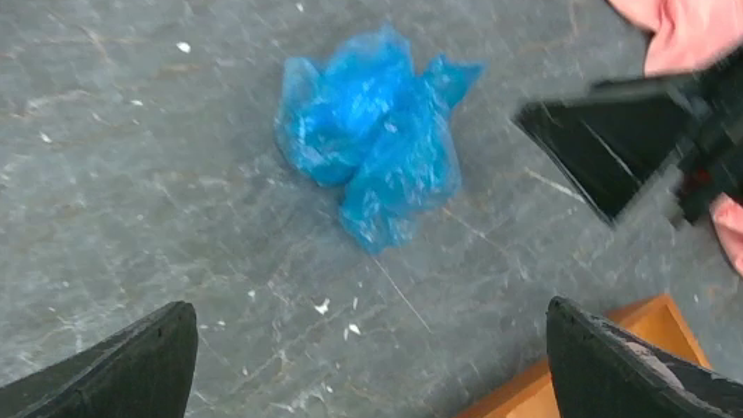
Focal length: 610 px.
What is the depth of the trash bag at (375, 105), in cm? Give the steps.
True size ≈ 13.8 cm
Edge pixels: (352, 234), (390, 26)
Size in pixels = √((390 − 352)² + (234 − 26)²) = 211 px
Depth = focal length × true size / size in pixels = 610 × 13.8 / 211 = 39.9 cm
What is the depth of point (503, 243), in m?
0.461
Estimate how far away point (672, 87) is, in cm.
24.6
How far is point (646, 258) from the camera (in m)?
0.508
